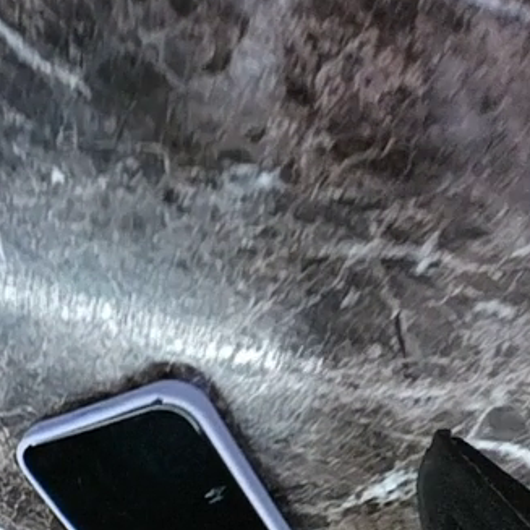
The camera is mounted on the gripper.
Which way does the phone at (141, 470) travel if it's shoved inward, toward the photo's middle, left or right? Right.
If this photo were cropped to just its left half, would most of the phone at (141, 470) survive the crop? Yes.
